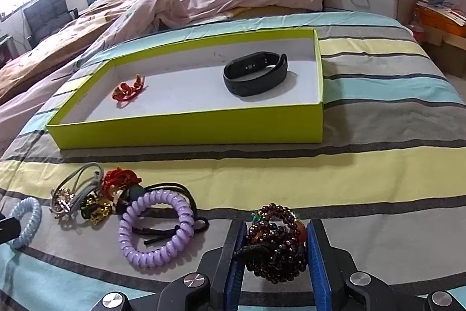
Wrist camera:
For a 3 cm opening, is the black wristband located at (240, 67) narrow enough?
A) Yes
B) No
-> B) No
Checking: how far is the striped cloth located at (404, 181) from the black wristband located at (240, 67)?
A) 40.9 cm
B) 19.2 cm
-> B) 19.2 cm
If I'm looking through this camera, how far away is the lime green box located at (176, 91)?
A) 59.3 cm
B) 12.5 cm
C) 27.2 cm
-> C) 27.2 cm
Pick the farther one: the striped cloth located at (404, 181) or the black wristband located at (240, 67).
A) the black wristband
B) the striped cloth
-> A) the black wristband
